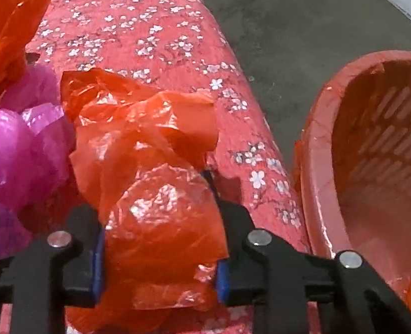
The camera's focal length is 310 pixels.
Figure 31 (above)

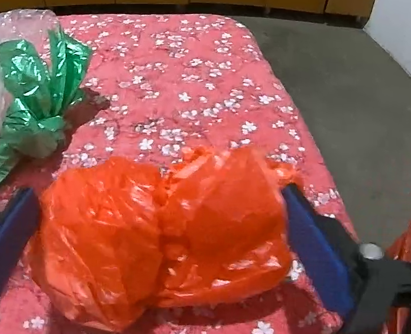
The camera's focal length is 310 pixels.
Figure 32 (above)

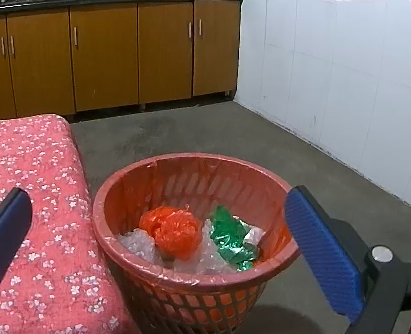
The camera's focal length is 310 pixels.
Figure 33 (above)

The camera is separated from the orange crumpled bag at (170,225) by 39.8 cm.
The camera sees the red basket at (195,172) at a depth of 52.5 cm.
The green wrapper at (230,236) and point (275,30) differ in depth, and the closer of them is the green wrapper at (230,236).
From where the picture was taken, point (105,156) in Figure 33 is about 147.0 cm away.
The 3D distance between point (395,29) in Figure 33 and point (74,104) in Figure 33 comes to 177.4 cm.
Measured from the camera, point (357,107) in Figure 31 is 23.8 cm away.
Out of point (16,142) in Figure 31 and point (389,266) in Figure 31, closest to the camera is point (16,142) in Figure 31.
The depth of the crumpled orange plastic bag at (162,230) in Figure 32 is 11.0 cm.
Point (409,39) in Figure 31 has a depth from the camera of 109.1 cm.
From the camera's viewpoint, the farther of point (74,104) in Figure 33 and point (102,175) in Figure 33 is point (74,104) in Figure 33.
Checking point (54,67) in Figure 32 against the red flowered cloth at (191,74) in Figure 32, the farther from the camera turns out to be the red flowered cloth at (191,74) in Figure 32.
